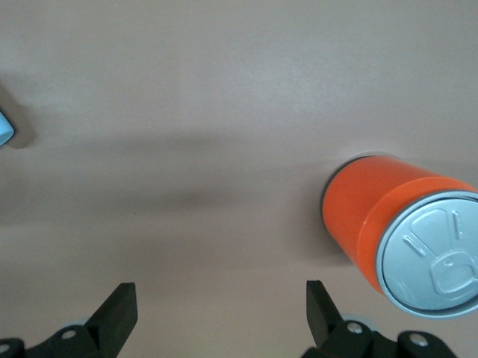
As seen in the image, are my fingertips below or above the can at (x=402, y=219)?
below

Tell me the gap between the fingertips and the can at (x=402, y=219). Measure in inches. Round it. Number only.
10

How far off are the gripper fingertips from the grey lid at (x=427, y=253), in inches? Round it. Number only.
11

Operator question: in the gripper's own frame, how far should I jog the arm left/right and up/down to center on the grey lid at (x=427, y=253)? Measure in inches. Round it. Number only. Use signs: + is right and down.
9, 2

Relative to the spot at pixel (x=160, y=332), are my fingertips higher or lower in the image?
higher

